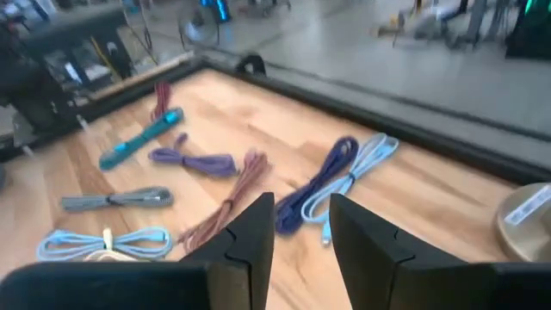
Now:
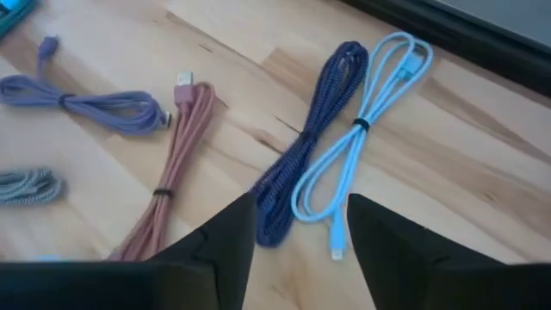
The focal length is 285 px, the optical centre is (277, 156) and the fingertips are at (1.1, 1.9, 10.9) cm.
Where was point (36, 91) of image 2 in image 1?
[171, 154]
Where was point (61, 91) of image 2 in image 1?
[183, 155]
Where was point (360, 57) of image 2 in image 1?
[354, 144]
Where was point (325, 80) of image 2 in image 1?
[331, 155]
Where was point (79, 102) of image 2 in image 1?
[192, 159]
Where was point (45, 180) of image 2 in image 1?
[164, 193]
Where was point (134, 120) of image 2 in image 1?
[218, 167]
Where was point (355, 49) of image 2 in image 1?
[350, 140]
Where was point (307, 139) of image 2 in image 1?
[314, 181]
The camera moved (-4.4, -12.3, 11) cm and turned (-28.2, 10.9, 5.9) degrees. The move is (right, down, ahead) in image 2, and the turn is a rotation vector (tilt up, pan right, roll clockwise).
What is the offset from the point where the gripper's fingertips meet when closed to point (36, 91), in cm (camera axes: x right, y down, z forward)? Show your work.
In image 1: (171, 154)
Lens distortion: small
Without the rotation = (171, 154) rotated by (28.2, -10.9, -5.9) degrees = (75, 10)
Shift in y = 10 − 91 = -81 px
Pixels from centre = 10 − 156 = -146 px
Depth = (focal length × move down − pixels from centre × move ahead) / shift = (285 × (-12.3) − (-146) × 11) / (-81) = (-3505.5 − (-1606)) / (-81) = -1899.5 / (-81) = 23.5 cm
Right of the camera ≈ -20.1 cm
Down from the camera ≈ -5.4 cm
From the fingertips = (right, down, depth) − fingertips = (-20.1, -5.4, 23.5) − (1.1, 1.9, 10.9) = (-21.2, -7.3, 12.6) cm
Between the fingers? no
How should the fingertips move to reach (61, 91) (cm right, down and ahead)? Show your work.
In image 1: (183, 155)
Lens distortion: small
Without the rotation = (183, 155) rotated by (28.2, -10.9, -5.9) degrees = (91, 10)
Shift in y = 10 − 91 = -81 px
Pixels from centre = 10 − 156 = -146 px
Depth = (focal length × move down − pixels from centre × move ahead) / shift = (285 × (-12.3) − (-146) × 11) / (-81) = (-3505.5 − (-1606)) / (-81) = -1899.5 / (-81) = 23.5 cm
Right of the camera ≈ -18.1 cm
Down from the camera ≈ -5.4 cm
From the fingertips = (right, down, depth) − fingertips = (-18.1, -5.4, 23.5) − (1.1, 1.9, 10.9) = (-19.2, -7.3, 12.6) cm
Between the fingers? no
